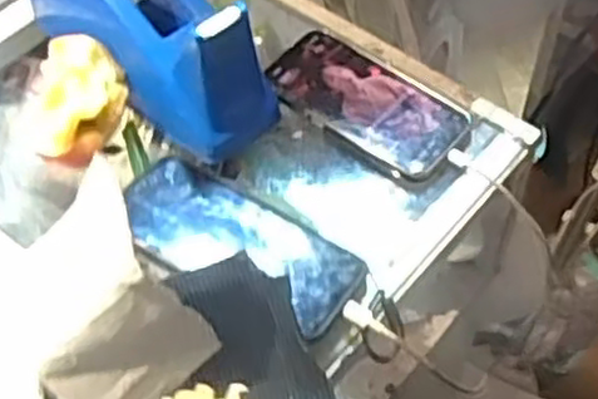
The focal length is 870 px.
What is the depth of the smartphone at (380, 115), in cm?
62.3
